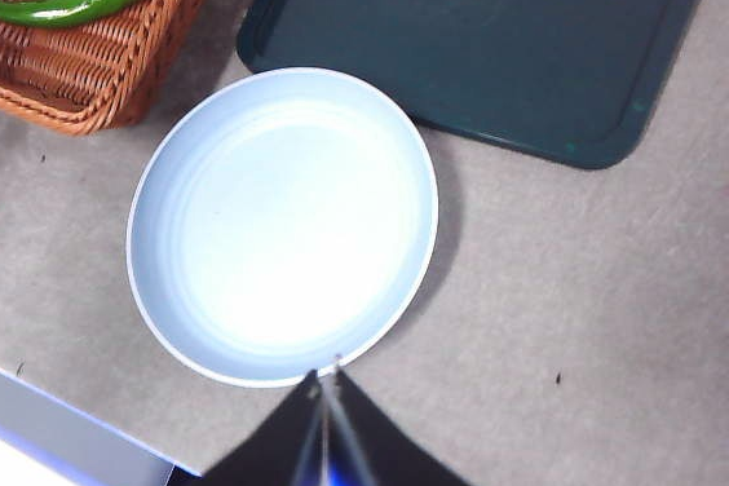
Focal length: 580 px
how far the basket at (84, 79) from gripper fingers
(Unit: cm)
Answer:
40.6 cm
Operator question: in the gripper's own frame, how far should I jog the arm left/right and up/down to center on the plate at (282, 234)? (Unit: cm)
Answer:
left: 2.8 cm and down: 4.0 cm
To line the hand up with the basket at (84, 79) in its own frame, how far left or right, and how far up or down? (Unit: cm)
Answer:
left: 18.2 cm and up: 4.8 cm
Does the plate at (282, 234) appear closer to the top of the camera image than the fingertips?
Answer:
yes
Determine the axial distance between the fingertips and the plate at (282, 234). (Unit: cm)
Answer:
25.2 cm
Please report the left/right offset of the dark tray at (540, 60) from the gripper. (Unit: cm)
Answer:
right: 12.7 cm
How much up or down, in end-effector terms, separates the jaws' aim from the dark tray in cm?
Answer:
up: 6.4 cm
